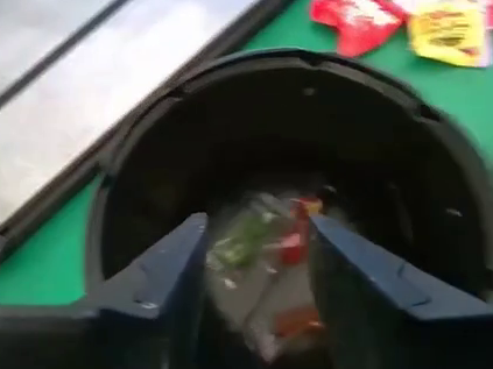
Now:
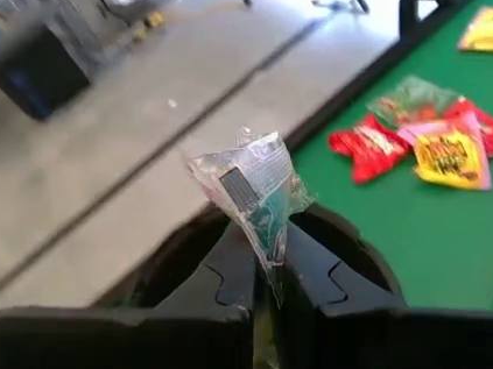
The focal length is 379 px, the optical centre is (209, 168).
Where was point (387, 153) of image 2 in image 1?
[379, 23]
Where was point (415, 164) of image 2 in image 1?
[410, 37]
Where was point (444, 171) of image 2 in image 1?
[443, 45]
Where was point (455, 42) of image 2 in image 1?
out of view
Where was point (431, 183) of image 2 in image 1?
[427, 58]
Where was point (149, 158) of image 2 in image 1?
[56, 51]
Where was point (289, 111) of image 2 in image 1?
[216, 1]
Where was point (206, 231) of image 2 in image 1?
[194, 102]
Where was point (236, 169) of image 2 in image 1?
out of view
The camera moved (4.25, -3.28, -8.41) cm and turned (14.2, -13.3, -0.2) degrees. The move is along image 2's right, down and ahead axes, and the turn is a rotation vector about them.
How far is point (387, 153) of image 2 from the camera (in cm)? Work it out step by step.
Same point in image 1: (379, 23)
Lens distortion: small
With the camera's turn undone = (379, 23) rotated by (-14.2, 13.3, 0.2) degrees = (483, 112)
Shift in x = 483 − 387 = 96 px
Pixels from centre = 483 − 209 = 274 px
Depth = (focal length × move right − pixels from centre × move ahead) / shift = (379 × 4.25 − 274 × (-8.41)) / 96 = (1610.75 − (-2304.34)) / 96 = 3915.09 / 96 = 40.8 cm
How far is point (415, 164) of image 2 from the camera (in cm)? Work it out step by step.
Same point in image 1: (410, 37)
Lens distortion: small
With the camera's turn undone = (410, 37) rotated by (-14.2, 13.3, 0.2) degrees = (525, 124)
Shift in x = 525 − 415 = 110 px
Pixels from centre = 525 − 209 = 316 px
Depth = (focal length × move right − pixels from centre × move ahead) / shift = (379 × 4.25 − 316 × (-8.41)) / 110 = (1610.75 − (-2657.56)) / 110 = 4268.31 / 110 = 38.8 cm
